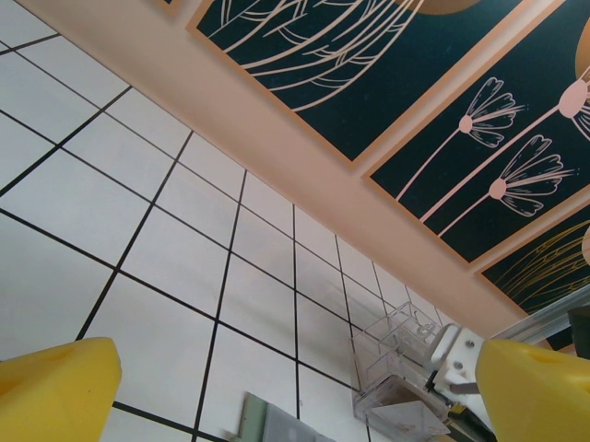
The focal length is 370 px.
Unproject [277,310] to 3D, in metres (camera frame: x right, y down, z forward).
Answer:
(-0.018, 0.098, 0.408)

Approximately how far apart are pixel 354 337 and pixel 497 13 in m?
0.474

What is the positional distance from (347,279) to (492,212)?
32.0 centimetres

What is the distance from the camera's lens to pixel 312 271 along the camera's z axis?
1.697ft

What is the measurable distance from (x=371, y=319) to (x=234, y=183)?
0.285 meters

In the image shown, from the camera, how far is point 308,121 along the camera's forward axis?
566 millimetres

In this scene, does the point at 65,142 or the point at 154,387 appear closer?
the point at 154,387

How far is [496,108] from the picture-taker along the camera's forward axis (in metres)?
0.559

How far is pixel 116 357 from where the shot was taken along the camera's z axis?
9.5cm

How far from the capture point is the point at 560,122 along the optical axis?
0.573m

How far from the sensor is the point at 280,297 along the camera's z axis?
42.8 centimetres

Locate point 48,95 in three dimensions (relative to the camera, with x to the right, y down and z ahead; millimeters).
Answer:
(-255, -133, 376)

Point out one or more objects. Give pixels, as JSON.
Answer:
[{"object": "clear tray", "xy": [401, 368]}]

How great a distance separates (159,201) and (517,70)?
20.82 inches

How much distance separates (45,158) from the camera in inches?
12.67

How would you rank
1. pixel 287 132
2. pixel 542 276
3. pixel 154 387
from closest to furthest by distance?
1. pixel 154 387
2. pixel 287 132
3. pixel 542 276

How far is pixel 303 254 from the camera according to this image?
20.86 inches

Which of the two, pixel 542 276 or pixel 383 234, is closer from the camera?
pixel 383 234
